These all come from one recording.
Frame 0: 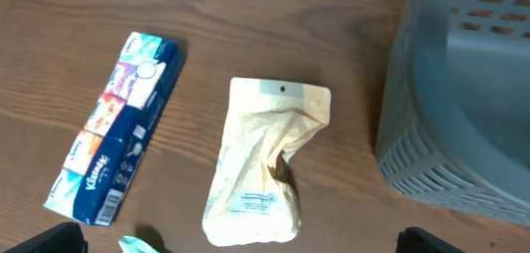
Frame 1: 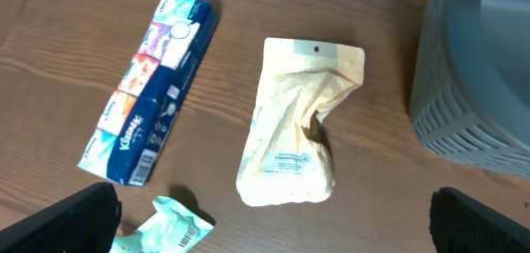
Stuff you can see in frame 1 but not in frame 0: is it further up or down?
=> down
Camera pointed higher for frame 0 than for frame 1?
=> yes
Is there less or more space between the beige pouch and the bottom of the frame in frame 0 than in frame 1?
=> less
